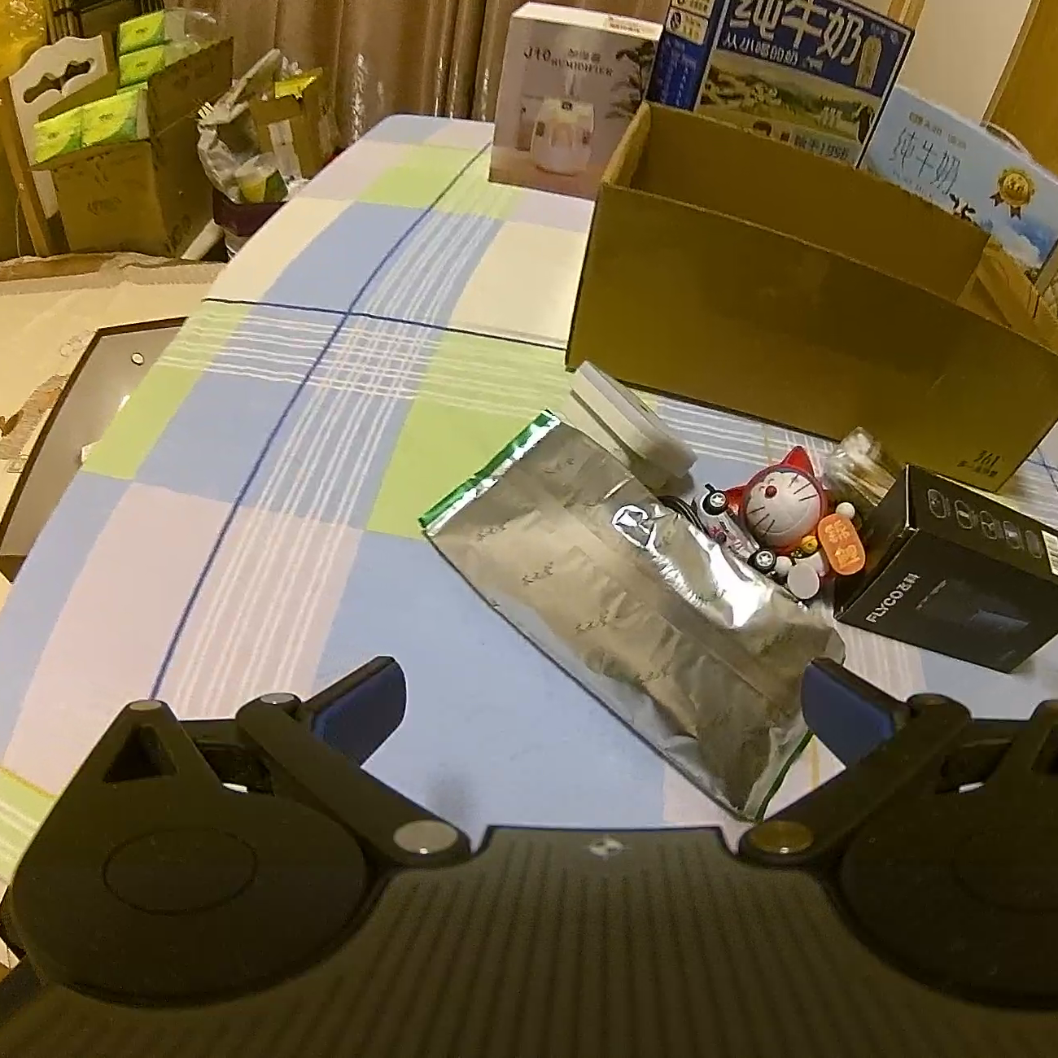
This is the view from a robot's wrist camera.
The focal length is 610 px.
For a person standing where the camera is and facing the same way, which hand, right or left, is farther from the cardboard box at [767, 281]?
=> left
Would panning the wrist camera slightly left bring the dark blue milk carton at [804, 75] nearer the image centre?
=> no
